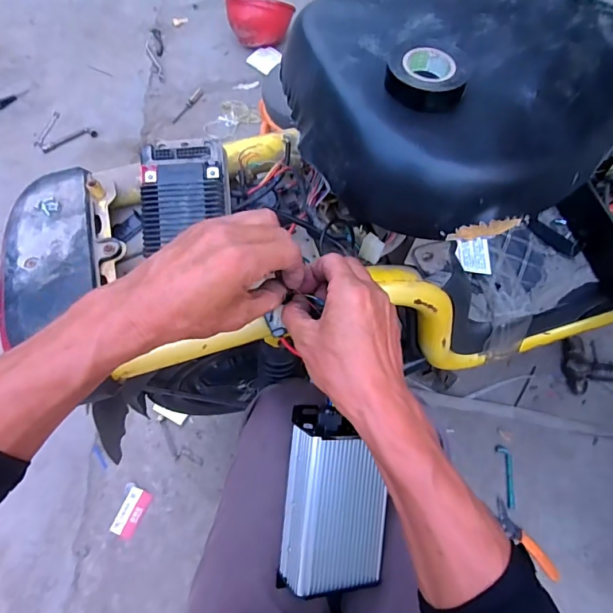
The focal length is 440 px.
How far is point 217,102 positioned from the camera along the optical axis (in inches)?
55.43

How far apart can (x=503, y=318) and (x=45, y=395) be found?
1.874ft

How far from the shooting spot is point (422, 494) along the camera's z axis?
0.297 meters

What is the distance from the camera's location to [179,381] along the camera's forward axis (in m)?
0.715

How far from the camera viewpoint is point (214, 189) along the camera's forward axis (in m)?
0.468

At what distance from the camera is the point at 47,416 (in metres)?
0.293

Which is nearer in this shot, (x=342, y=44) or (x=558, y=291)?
(x=342, y=44)

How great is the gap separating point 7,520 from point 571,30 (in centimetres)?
112.9

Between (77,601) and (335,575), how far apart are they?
2.185 ft

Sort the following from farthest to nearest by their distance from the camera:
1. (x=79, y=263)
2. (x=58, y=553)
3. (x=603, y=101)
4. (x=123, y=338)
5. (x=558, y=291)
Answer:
(x=58, y=553) → (x=558, y=291) → (x=79, y=263) → (x=603, y=101) → (x=123, y=338)

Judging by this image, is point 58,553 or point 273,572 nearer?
point 273,572

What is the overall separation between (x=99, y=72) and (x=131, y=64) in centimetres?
10.7

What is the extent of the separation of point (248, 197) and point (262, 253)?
0.719 ft

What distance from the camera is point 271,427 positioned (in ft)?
1.602

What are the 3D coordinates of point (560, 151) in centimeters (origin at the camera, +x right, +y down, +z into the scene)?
(19.8, -12.1, 34.7)

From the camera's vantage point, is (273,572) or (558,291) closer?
(273,572)

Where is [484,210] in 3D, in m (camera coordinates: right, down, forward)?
(0.134, -0.073, 0.335)

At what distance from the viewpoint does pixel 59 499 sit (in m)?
0.895

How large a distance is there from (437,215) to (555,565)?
0.766 metres

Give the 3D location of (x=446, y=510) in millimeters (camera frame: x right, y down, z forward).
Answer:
(94, 137, 297)

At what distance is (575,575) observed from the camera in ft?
2.539

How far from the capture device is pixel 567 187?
0.372m

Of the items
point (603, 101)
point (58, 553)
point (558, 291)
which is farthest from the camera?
point (58, 553)
